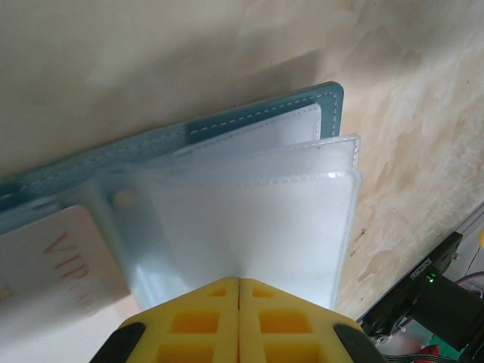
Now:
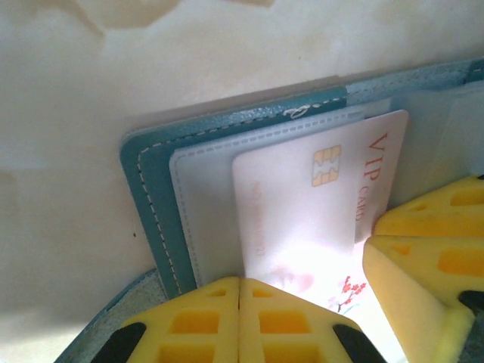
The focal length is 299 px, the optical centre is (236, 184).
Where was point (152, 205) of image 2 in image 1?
out of view
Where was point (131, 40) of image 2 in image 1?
out of view
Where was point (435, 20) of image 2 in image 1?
[122, 89]
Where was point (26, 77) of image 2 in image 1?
out of view
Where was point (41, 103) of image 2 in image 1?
out of view
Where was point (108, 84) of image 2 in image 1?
out of view
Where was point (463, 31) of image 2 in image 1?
[169, 93]
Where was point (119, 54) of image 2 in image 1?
out of view
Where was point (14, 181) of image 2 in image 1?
out of view
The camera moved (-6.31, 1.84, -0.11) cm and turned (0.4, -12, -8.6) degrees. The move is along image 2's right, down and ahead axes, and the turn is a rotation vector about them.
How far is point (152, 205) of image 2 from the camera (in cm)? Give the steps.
In image 1: out of view, so can't triangulate
Depth by eye: about 7.1 cm
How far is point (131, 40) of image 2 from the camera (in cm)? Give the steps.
In image 1: out of view, so can't triangulate
Depth by eye: about 5.7 cm
